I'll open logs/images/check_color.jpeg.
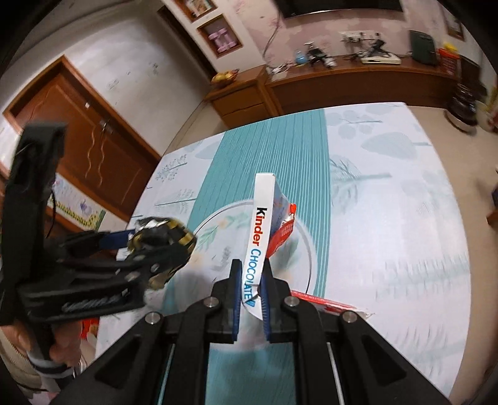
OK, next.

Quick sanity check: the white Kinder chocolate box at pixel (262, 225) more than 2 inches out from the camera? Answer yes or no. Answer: yes
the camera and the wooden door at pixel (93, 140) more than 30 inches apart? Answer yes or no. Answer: yes
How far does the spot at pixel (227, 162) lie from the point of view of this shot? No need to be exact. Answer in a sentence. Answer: Seen from the camera, the spot at pixel (227, 162) lies at a depth of 14 inches.
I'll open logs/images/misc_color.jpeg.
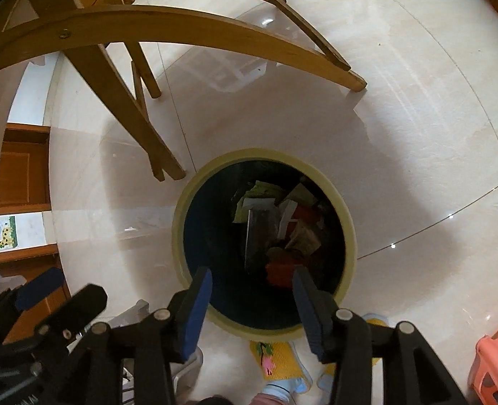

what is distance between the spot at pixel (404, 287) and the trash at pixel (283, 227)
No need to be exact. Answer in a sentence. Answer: The vector from the spot at pixel (404, 287) to the trash at pixel (283, 227) has a length of 12 inches.
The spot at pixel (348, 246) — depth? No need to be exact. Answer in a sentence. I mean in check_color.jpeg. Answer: The z-distance from the camera to the spot at pixel (348, 246) is 7 inches.
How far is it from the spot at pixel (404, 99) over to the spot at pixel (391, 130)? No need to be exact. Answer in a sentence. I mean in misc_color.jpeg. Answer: The actual distance between the spot at pixel (404, 99) and the spot at pixel (391, 130) is close to 4 inches.
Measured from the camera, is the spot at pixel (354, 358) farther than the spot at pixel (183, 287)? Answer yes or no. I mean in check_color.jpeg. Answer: no
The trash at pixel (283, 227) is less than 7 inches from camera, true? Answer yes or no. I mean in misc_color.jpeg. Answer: no
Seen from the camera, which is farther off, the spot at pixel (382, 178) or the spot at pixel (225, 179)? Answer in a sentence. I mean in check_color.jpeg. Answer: Depth comparison of the spot at pixel (382, 178) and the spot at pixel (225, 179): the farther is the spot at pixel (225, 179).
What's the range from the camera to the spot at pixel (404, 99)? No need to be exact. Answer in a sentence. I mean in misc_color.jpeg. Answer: The estimated depth of the spot at pixel (404, 99) from the camera is 14 inches.
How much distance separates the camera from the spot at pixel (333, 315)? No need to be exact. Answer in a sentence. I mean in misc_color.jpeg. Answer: The camera sees the spot at pixel (333, 315) at a depth of 3 inches.
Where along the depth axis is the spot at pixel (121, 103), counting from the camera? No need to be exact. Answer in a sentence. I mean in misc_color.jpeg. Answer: The range from the camera to the spot at pixel (121, 103) is 9 inches.
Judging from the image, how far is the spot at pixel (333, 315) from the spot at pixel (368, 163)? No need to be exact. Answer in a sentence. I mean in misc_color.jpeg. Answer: A straight line from the spot at pixel (333, 315) to the spot at pixel (368, 163) would be 16 inches long.
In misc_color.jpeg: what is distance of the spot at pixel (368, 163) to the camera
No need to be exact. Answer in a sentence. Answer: The z-distance from the camera to the spot at pixel (368, 163) is 16 inches.
